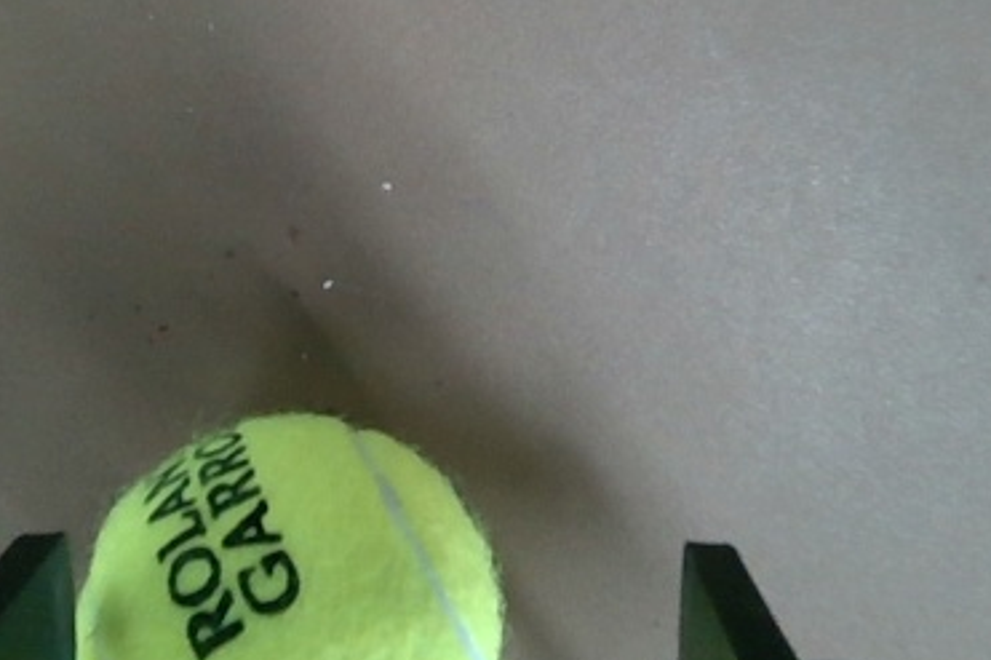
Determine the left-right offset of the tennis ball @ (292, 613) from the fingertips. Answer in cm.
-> 1.1 cm left
